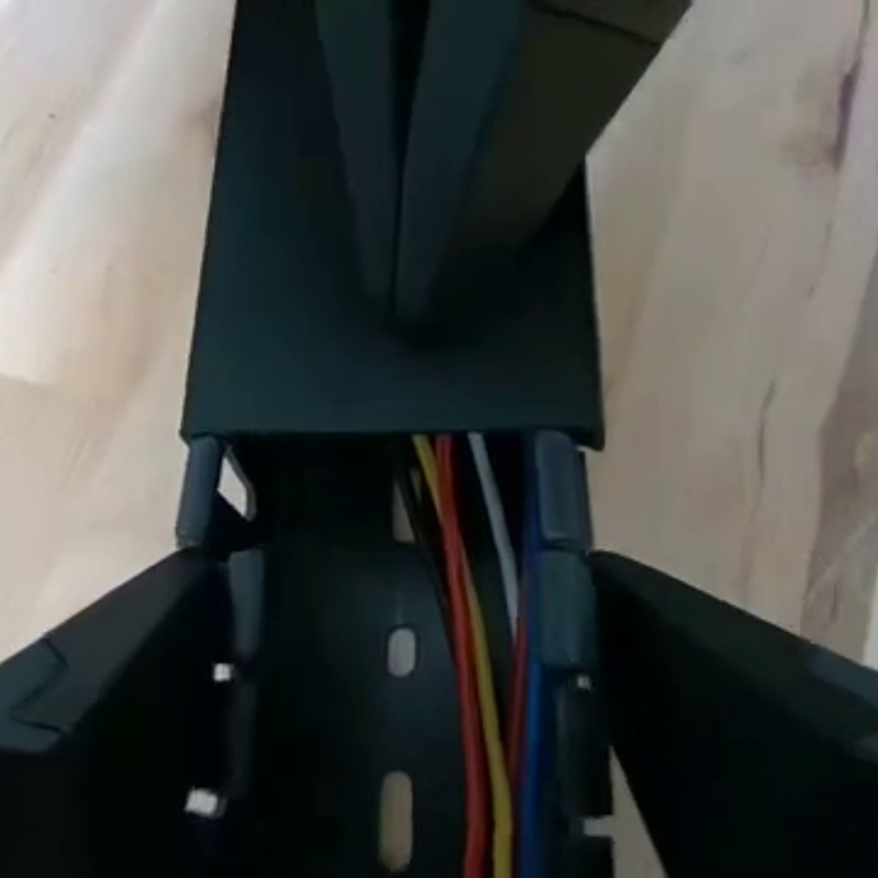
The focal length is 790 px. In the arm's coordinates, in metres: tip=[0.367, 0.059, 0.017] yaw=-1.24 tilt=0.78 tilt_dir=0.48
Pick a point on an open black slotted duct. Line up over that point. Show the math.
Open black slotted duct: at (391, 730)
Spot straight below the gripper: (413, 589)
Gap right in the picture ≈ -0.004 m
Gap up in the picture ≈ -0.019 m
Picture right, in the arm's axes = (cos(yaw), sin(yaw)) = (cos(-1.24), sin(-1.24)) = (0.325, -0.946)
Picture up, in the arm's axes = (-sin(yaw), cos(yaw)) = (0.946, 0.325)
Move = gap right × picture right + gap up × picture up = -0.004 × (0.325, -0.946) + (-0.019) × (0.946, 0.325) = (-0.019, -0.002) m
New position = tip + move = (0.367, 0.059) + (-0.019, -0.002) = (0.348, 0.057) m
Distance to move = √((-0.019)² + (-0.002)²) = 0.019 m
Lined up before the move (within 0.02 m)? 0.019 < 0.02, so yes
